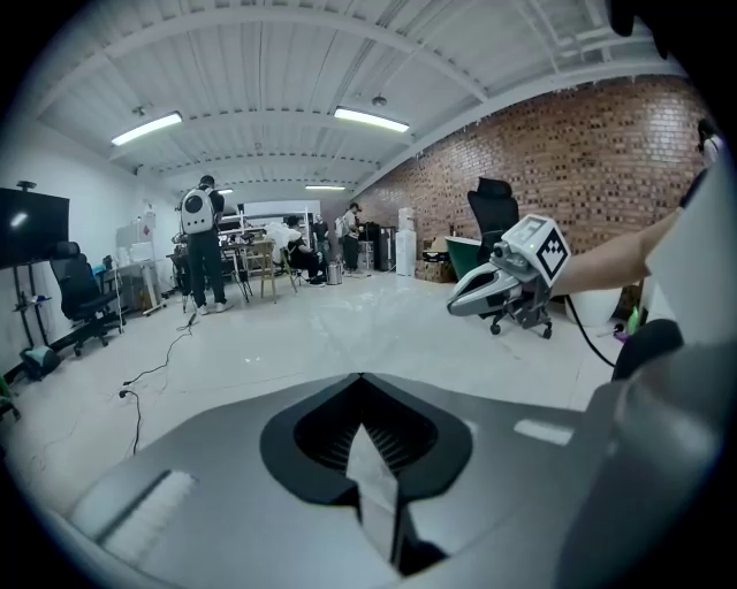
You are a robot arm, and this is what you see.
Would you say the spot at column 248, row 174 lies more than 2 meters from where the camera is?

Yep.

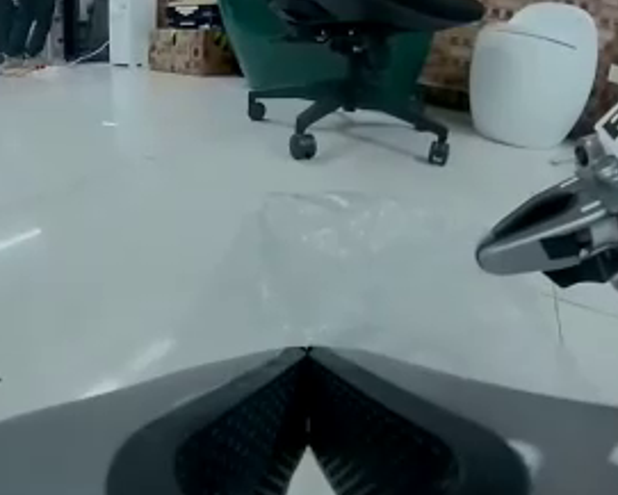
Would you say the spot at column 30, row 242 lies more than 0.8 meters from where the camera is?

Nope.

